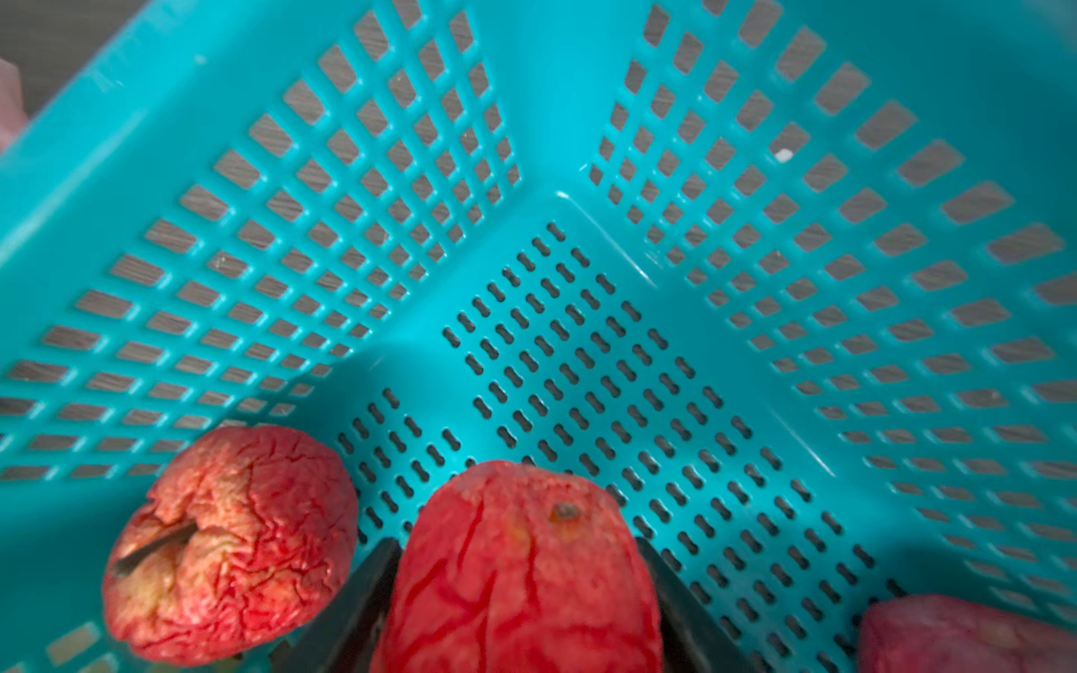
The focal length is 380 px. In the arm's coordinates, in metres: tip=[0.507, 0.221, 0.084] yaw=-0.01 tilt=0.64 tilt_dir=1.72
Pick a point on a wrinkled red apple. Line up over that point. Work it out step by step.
Wrinkled red apple: at (518, 584)
Spot straight below the gripper: (523, 553)
Error right in the image: about 0.003 m
Error up in the image: about 0.006 m (measured in the arm's xy plane; from this camera angle, the point appears below the landing spot)
Image right, in the arm's axes = (cos(yaw), sin(yaw)) = (cos(-0.01), sin(-0.01)) = (1.000, -0.010)
Image up, in the arm's axes = (-sin(yaw), cos(yaw)) = (0.010, 1.000)
Move = error right * image right + error up * image up = 0.003 * (1.000, -0.010) + 0.006 * (0.010, 1.000) = (0.003, 0.006) m
New position = tip + move = (0.507, 0.221) + (0.003, 0.006) = (0.510, 0.227) m
Length of the move = sqrt(0.003^2 + 0.006^2) = 0.007 m
Lined up to begin with (within 0.02 m)? 0.007 < 0.02, so yes
